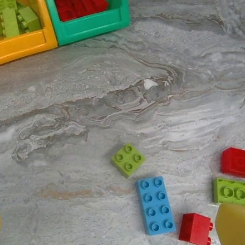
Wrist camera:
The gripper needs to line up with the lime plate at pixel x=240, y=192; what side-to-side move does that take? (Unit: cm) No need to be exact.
Right 17 cm
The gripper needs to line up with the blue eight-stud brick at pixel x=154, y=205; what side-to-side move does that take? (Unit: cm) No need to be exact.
Right 6 cm
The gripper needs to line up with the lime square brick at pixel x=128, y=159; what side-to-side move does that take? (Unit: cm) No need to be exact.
Right 3 cm
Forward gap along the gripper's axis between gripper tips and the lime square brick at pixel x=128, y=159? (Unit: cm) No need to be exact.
Roughly 17 cm
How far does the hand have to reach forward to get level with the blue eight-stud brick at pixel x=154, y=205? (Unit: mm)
Roughly 126 mm
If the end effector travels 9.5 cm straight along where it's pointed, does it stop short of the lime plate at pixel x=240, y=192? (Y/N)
Y
